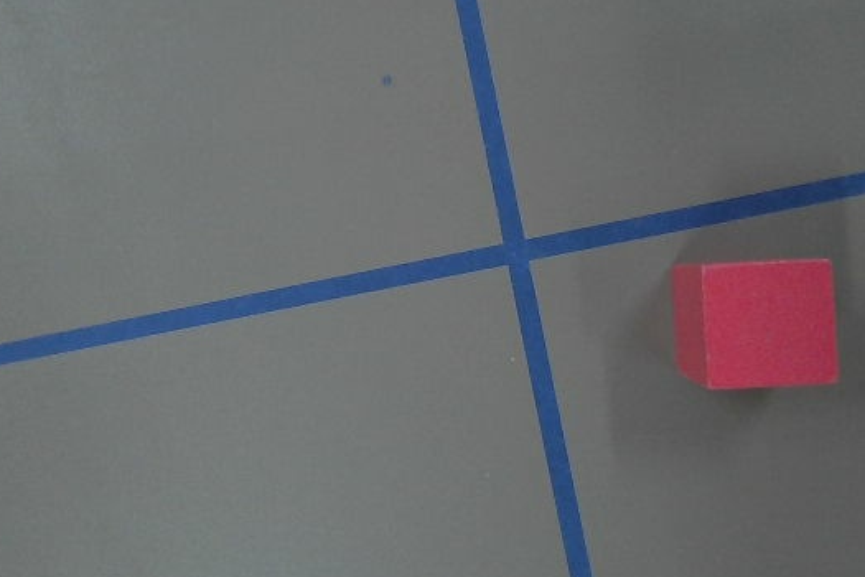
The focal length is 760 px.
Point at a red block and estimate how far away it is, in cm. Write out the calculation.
Location: (755, 320)
Edge pixels: (676, 327), (834, 321)
Size in the image = √((834 − 676)² + (327 − 321)²) = 158 px
Real size ≈ 6.3 cm
Depth = focal length × real size / size in the image = 760 × 6.3 / 158 = 30.3 cm
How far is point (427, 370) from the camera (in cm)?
36.3
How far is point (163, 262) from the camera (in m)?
0.373
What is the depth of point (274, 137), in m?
0.369
